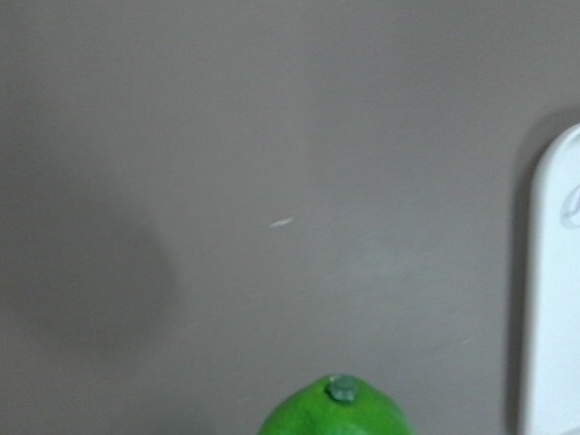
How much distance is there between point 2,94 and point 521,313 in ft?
0.948

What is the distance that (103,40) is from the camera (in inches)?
7.13

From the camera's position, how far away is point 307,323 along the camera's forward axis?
23.8cm

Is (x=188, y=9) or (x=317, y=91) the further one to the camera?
(x=317, y=91)

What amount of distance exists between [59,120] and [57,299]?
0.237ft

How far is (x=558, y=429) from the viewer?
0.314 metres

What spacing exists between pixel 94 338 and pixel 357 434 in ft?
0.433

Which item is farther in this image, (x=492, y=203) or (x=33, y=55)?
(x=492, y=203)

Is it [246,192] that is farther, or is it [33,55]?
[246,192]

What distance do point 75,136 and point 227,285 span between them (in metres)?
0.091

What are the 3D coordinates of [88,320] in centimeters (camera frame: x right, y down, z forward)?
(-8.5, 4.4, 20.0)

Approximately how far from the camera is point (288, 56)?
20.6cm

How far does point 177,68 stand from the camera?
192 millimetres

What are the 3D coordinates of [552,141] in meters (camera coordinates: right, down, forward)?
(0.148, -0.043, 0.261)

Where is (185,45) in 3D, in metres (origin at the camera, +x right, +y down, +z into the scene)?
(-0.042, -0.069, 0.191)

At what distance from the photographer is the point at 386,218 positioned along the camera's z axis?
240mm

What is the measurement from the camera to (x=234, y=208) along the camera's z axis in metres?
0.213

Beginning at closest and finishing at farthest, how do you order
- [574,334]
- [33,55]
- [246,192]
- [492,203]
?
[33,55] → [246,192] → [492,203] → [574,334]

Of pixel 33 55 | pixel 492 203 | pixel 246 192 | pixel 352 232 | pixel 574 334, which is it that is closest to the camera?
pixel 33 55

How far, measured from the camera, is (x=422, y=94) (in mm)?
231

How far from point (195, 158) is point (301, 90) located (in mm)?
56

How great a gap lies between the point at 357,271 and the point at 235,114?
10.0 cm

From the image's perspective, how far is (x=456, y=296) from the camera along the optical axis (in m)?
0.265
